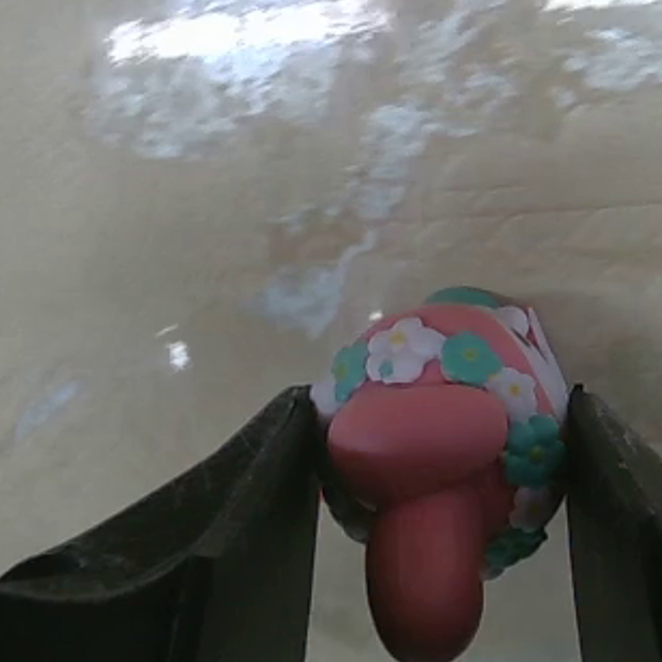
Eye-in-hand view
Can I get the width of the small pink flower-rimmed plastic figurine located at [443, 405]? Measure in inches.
1.4 in

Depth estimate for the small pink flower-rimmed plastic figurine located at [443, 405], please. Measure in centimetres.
11.9 cm

